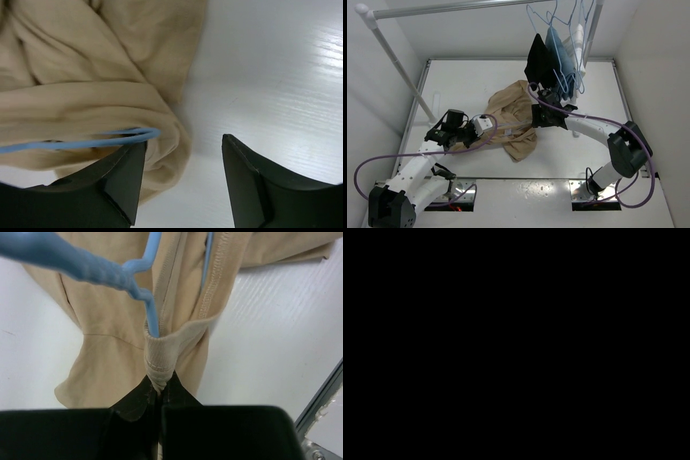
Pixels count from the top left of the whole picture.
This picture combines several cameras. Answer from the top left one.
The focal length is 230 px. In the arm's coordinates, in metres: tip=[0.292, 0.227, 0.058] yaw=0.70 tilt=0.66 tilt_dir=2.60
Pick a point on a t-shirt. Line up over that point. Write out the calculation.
T-shirt: pixel (86, 74)
Going straight down, the gripper lands at: (202, 109)
Offset right in the picture ≈ -0.100 m
Offset up in the picture ≈ 0.036 m
Picture right, in the arm's axes = (cos(yaw), sin(yaw)) = (cos(0.70), sin(0.70)) = (0.765, 0.644)
Picture up, in the arm's axes = (-sin(yaw), cos(yaw)) = (-0.644, 0.765)
Move = offset right × picture right + offset up × picture up = -0.100 × (0.765, 0.644) + 0.036 × (-0.644, 0.765) = (-0.100, -0.037) m
New position = tip + move = (0.292, 0.227) + (-0.100, -0.037) = (0.192, 0.190) m
Length of the move = √((-0.100)² + (-0.037)²) = 0.107 m
Lined up before the move (within 0.02 m)? 0.107 ≥ 0.02, so no
